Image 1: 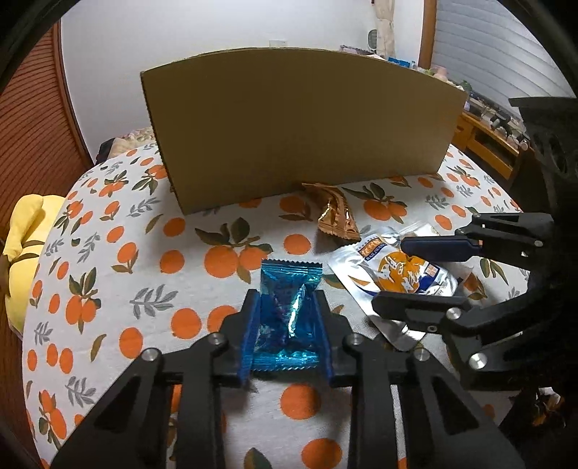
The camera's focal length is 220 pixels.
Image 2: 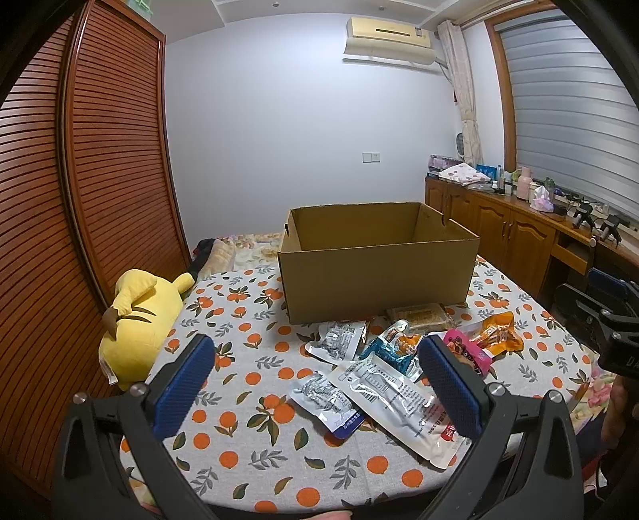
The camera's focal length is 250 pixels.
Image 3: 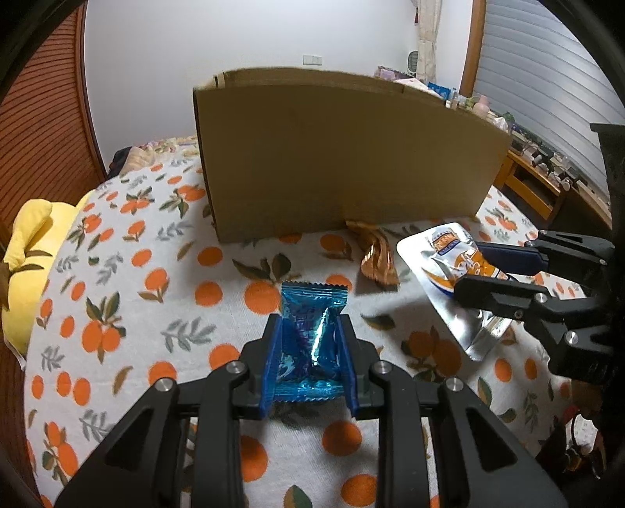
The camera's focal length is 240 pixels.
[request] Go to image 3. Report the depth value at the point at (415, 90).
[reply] 11.5 in.
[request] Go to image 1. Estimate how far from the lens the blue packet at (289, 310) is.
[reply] 4.4 in.
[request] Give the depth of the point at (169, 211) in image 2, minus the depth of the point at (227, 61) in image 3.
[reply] -7.2 in.
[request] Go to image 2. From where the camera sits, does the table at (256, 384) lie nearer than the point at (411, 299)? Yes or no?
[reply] Yes.
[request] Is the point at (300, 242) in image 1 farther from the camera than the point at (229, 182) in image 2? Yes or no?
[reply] No.
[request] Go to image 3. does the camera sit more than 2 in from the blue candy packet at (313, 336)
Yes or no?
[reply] Yes.
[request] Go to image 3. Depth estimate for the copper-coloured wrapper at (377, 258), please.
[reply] 6.6 in.
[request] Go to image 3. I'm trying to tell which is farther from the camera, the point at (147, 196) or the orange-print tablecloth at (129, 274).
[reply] The point at (147, 196).
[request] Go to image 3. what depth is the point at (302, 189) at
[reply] 6.5 in.
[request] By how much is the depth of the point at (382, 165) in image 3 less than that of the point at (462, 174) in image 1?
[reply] 3.2 in.
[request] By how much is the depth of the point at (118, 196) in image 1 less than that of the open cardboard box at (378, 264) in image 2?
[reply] 5.0 in.
